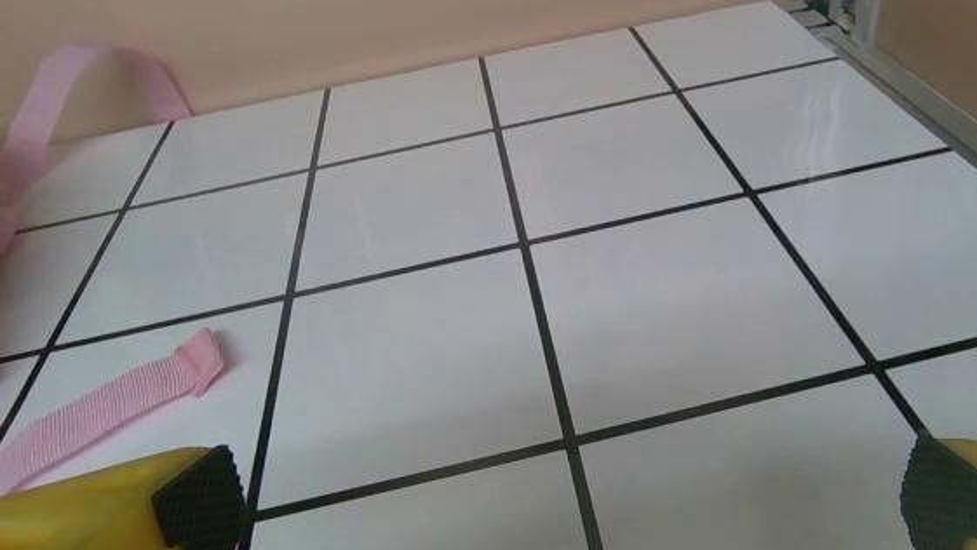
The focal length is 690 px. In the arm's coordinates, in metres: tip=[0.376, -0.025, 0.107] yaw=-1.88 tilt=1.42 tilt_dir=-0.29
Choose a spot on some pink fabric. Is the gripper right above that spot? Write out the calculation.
Pink fabric: at (72, 429)
Spot straight below the gripper: below the picture
Offset right in the picture: about -0.190 m
Offset up in the picture: about 0.098 m
Picture right, in the arm's axes = (cos(yaw), sin(yaw)) = (cos(-1.88), sin(-1.88)) = (-0.304, -0.953)
Picture up, in the arm's axes = (-sin(yaw), cos(yaw)) = (0.953, -0.304)
Move = offset right * picture right + offset up * picture up = -0.190 * (-0.304, -0.953) + 0.098 * (0.953, -0.304) = (0.151, 0.151) m
Goal = tip + move = (0.376, -0.025) + (0.151, 0.151) = (0.527, 0.126) m
Length of the move = sqrt(0.151^2 + 0.151^2) = 0.214 m
Lined up (within 0.02 m)? 0.214 >= 0.02, so no
